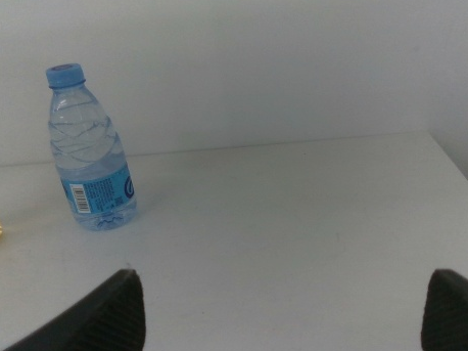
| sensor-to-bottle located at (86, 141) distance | 0.440 m |
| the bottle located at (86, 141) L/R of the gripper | left |
